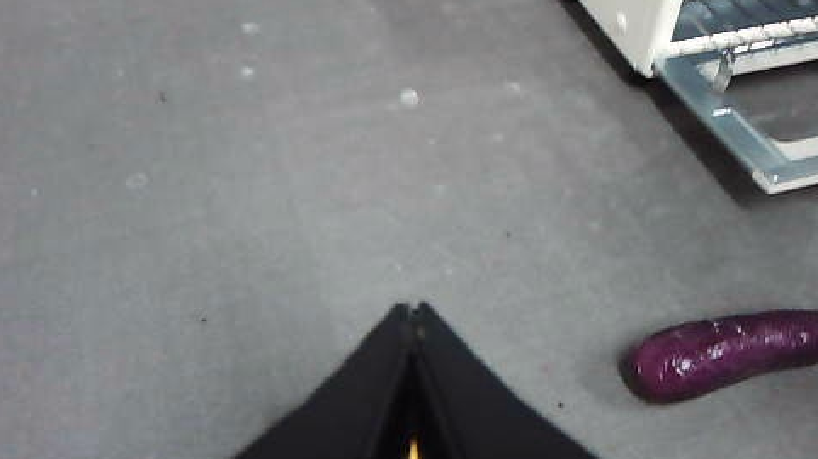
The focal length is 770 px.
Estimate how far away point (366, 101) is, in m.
0.66
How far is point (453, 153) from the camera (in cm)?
61.5
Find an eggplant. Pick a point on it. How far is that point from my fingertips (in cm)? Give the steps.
Where the fingertips would meet: pixel (416, 358), depth ≈ 12.3 cm
Eggplant: pixel (691, 359), depth ≈ 44.4 cm
Forward = object depth − fingertip depth = 44.4 − 12.3 = 32.1 cm
Right of the fingertips ≈ 16.0 cm
Down from the fingertips ≈ 7.8 cm
Straight-line distance = √(forward² + right² + down²) = √(32.1² + 16.0² + 7.8²) = 36.7 cm
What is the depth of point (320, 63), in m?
0.70
